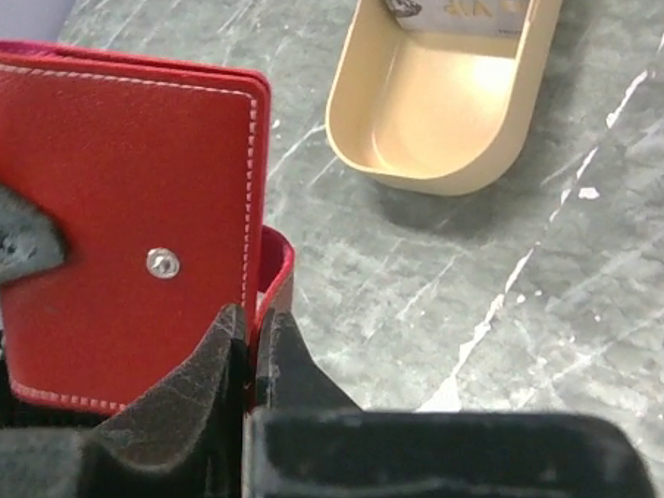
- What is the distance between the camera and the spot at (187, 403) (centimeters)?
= 8.8
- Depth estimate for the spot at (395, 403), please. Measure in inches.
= 13.6
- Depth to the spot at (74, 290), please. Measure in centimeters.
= 17.1
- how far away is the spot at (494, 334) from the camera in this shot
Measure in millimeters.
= 327
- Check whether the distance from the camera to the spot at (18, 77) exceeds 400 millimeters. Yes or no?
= no
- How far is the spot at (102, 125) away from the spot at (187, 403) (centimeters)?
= 9.2
